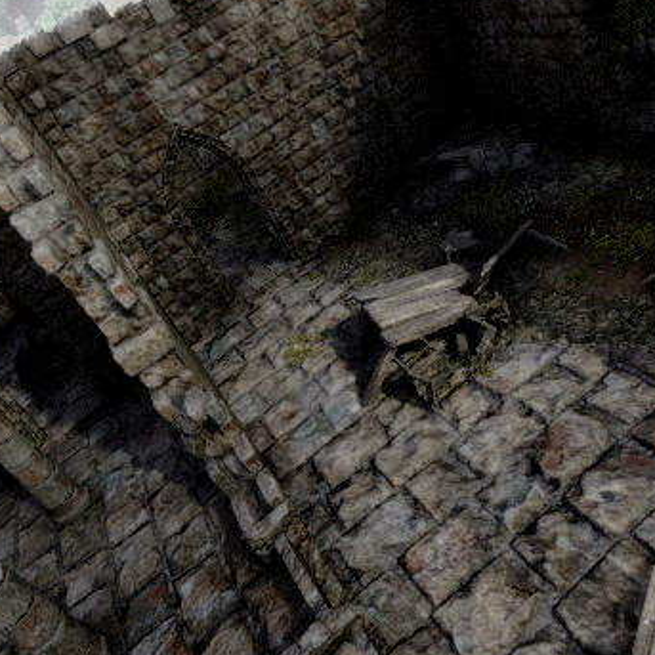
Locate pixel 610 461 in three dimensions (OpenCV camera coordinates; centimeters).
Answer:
(336, 155, 742)

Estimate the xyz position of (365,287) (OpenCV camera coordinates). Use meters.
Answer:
(0.81, -0.90, 12.83)

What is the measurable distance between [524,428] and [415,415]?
173 cm

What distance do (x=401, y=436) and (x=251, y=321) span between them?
5.59 metres

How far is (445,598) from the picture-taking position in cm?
717

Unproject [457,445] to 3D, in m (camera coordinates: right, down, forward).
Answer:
(1.81, 1.59, 8.69)

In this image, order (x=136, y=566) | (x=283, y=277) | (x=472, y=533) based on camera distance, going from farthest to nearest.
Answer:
(x=283, y=277) → (x=136, y=566) → (x=472, y=533)

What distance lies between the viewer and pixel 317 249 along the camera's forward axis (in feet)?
49.4

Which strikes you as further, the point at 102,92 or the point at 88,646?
the point at 102,92

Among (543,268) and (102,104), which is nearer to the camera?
(543,268)

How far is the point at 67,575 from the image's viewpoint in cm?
1047

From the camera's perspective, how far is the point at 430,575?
747 centimetres

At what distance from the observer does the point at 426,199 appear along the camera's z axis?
13699 mm

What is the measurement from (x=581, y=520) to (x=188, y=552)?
566cm

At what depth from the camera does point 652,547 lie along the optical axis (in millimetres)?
6504

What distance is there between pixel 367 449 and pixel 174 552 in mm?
3320

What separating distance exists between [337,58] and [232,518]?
9889mm

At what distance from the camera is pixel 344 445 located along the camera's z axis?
9734 millimetres

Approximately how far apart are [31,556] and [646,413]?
10220 millimetres

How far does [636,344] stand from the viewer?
27.9 ft

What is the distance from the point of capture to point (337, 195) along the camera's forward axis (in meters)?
14.7

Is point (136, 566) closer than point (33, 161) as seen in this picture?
No

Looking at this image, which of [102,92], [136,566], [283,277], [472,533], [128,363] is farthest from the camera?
[283,277]
